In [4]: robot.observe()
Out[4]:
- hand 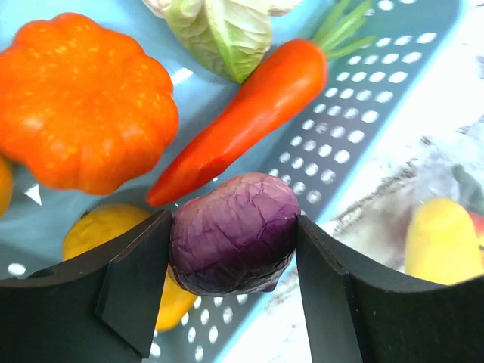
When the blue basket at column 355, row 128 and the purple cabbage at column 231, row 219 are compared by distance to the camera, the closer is the purple cabbage.
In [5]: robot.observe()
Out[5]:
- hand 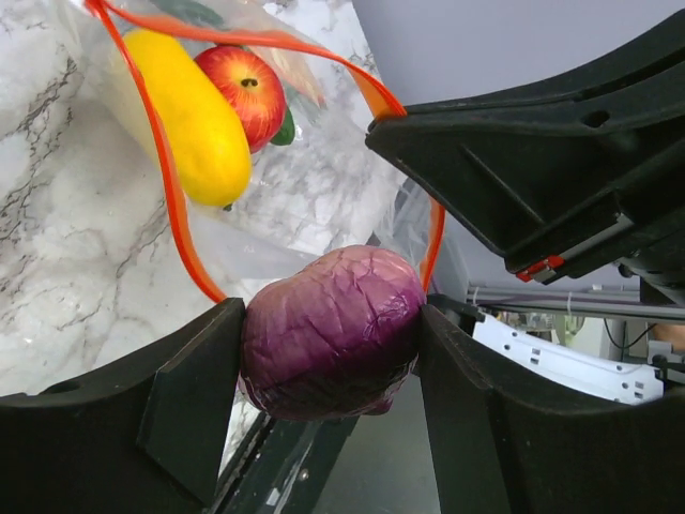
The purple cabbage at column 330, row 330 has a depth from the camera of 123 millimetres.
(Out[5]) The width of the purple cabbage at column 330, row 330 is 57 millimetres.
